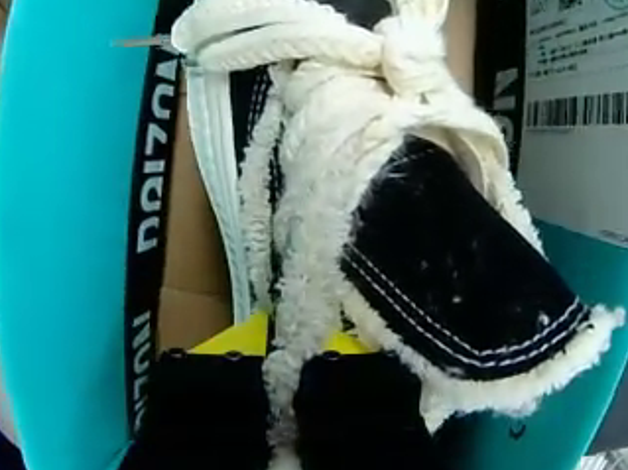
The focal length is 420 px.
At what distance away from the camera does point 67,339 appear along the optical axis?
16.3 centimetres

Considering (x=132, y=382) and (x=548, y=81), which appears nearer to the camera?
(x=548, y=81)

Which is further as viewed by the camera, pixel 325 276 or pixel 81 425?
pixel 81 425

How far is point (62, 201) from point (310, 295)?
0.377 feet

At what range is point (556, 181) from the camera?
14.1 centimetres

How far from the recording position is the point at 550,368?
77mm

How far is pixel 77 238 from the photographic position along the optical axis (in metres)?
0.160

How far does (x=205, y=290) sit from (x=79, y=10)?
169 millimetres

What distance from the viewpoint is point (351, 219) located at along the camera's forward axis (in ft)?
0.318

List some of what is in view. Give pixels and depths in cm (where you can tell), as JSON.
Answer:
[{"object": "teal shoebox", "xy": [75, 95], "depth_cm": 14.0}, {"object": "shoe", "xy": [339, 152]}]

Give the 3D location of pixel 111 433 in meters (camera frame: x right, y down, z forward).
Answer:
(-0.114, 0.122, 0.204)

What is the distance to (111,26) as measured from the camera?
148 millimetres

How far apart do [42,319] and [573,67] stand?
23.2cm

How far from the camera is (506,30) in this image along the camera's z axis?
0.171 metres

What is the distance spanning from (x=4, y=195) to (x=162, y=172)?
0.105 m

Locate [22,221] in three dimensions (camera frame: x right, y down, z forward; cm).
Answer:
(-10.7, -0.1, 12.8)

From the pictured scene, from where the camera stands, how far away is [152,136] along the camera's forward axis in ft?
0.657

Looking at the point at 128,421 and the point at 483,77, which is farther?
the point at 128,421
